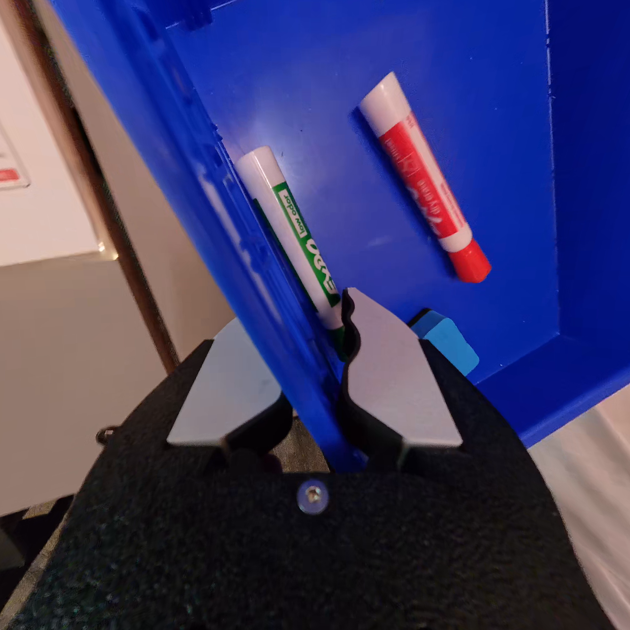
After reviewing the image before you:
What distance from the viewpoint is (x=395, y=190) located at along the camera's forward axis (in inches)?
5.85

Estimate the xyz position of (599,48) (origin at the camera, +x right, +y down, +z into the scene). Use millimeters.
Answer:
(136, -127, 126)

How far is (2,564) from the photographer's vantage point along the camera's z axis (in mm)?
449

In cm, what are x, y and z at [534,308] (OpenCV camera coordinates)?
(16.8, -0.5, 20.3)

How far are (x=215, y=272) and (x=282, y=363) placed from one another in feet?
0.088

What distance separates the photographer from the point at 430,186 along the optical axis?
0.445ft

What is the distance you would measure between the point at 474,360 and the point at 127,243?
0.304 meters

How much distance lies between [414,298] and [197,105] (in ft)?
0.491

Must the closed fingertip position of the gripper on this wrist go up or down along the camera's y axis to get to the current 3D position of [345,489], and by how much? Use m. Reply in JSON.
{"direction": "down", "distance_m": 0.044}

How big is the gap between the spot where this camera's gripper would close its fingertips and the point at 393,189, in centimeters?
7.4

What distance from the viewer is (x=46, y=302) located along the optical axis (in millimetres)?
228

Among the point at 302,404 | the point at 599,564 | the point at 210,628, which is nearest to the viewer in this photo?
the point at 210,628

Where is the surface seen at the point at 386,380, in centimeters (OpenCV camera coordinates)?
(2.1, 1.9, 7.8)

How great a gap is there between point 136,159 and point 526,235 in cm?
29.8

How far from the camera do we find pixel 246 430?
2.55 inches

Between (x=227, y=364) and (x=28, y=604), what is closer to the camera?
(x=28, y=604)

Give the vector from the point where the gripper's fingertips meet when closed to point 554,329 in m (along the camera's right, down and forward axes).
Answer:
(0.195, 0.023, 0.072)

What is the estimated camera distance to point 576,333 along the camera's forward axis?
20.5cm

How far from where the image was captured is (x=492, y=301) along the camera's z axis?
0.192m

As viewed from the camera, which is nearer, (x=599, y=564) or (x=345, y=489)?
(x=345, y=489)

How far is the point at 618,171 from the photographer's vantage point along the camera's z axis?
0.141 metres

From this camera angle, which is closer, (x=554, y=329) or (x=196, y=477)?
(x=196, y=477)

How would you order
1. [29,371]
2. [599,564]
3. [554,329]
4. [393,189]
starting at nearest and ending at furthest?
[393,189], [554,329], [29,371], [599,564]

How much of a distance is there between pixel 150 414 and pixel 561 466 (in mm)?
637

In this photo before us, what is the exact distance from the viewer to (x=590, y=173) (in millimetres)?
152

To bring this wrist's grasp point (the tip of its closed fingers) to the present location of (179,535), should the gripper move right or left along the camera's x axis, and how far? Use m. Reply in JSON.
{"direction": "left", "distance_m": 0.022}

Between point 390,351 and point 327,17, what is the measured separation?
14.7 centimetres
